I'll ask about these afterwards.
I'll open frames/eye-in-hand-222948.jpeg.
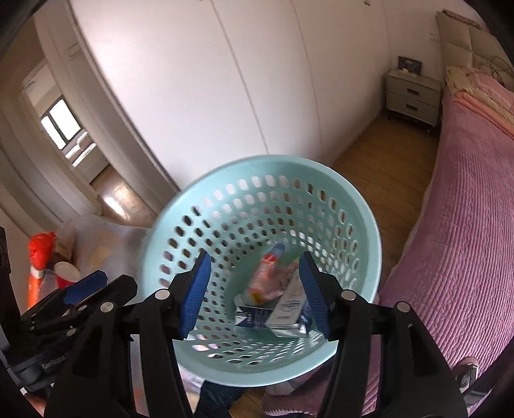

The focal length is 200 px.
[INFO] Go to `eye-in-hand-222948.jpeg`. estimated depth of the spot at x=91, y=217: 305 mm.
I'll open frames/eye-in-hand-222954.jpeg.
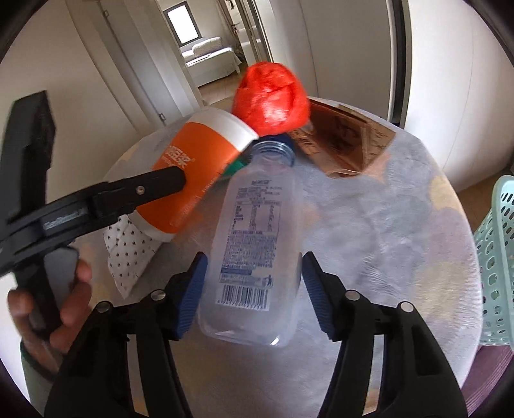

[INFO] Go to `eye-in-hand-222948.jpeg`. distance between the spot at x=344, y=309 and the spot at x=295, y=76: 824 mm.
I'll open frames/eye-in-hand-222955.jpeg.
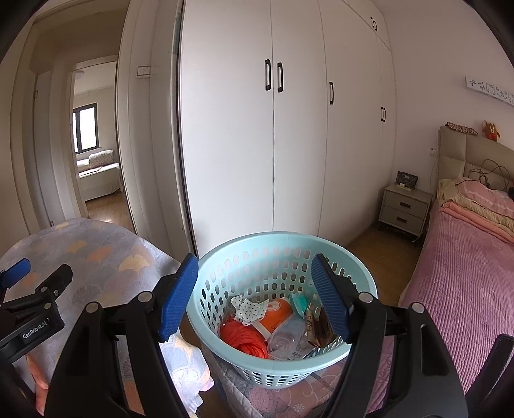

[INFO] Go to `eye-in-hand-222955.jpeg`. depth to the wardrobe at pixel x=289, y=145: 769 mm.
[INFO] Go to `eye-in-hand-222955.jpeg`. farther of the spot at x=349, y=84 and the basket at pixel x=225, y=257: The spot at x=349, y=84.
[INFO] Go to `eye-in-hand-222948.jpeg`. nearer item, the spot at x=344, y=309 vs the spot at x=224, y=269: The spot at x=344, y=309.
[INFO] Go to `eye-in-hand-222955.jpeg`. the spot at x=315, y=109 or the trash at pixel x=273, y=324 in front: The trash at pixel x=273, y=324.
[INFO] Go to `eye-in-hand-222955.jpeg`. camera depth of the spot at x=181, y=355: 195 mm.
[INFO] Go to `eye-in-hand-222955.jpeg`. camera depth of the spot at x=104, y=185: 2894 mm.
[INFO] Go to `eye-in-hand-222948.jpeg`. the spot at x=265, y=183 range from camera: 282 mm.
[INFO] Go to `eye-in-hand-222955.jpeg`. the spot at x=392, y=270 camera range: 1144 mm.
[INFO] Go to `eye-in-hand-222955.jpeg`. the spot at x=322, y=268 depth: 99 mm.
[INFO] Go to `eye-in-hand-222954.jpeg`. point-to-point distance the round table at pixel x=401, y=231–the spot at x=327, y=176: 80 mm.
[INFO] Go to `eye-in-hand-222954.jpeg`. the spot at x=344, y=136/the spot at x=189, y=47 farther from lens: The spot at x=189, y=47.
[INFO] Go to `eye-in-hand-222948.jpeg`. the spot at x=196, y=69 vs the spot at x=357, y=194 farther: The spot at x=196, y=69.
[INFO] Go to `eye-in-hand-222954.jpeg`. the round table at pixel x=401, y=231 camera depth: 119 mm.
